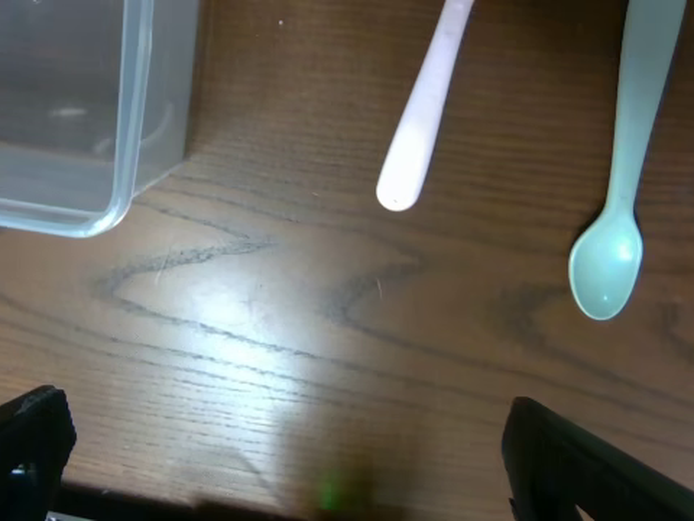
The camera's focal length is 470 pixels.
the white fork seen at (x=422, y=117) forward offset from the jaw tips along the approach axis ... 165 mm
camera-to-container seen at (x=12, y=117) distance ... 255 mm
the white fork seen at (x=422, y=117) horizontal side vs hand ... right
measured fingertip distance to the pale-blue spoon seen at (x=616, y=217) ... 217 mm
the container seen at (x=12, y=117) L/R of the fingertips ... left
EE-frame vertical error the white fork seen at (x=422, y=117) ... up by 39 mm
